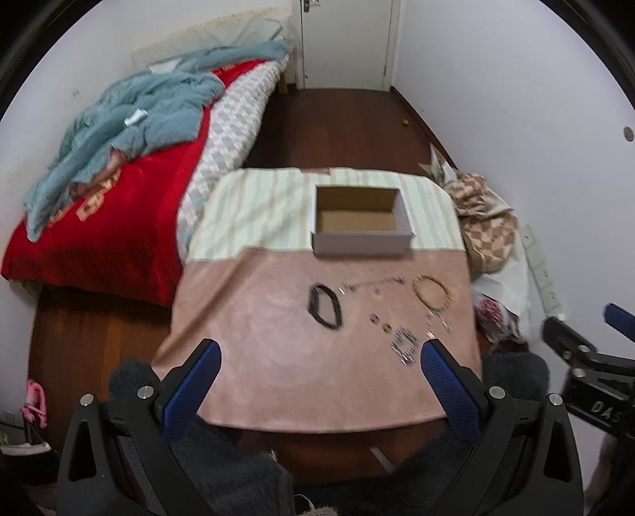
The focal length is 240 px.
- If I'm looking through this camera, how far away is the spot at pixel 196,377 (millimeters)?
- around 83 mm
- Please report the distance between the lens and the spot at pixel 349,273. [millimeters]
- around 440 mm
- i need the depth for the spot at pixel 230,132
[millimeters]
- around 669 mm
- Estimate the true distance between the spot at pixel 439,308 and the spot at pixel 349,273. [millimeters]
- around 182 mm
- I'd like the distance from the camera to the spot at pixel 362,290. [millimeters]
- around 424 mm
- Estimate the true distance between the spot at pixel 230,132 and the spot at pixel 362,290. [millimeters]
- around 656 mm
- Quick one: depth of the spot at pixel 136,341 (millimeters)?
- around 775 mm
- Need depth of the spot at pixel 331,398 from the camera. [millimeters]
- around 336 mm
